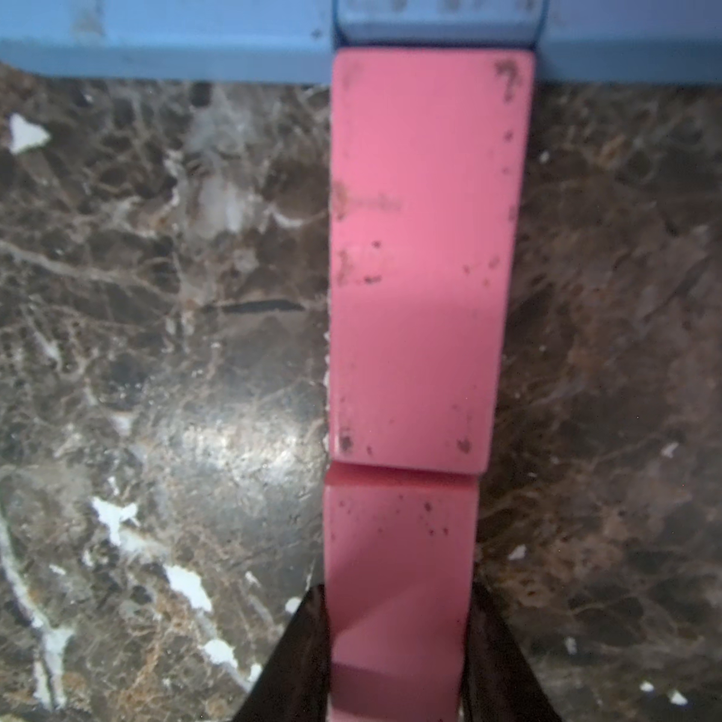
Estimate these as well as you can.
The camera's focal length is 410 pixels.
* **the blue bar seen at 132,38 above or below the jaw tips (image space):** above
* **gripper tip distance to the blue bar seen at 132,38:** 10.9 centimeters
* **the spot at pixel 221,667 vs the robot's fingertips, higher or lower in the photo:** lower
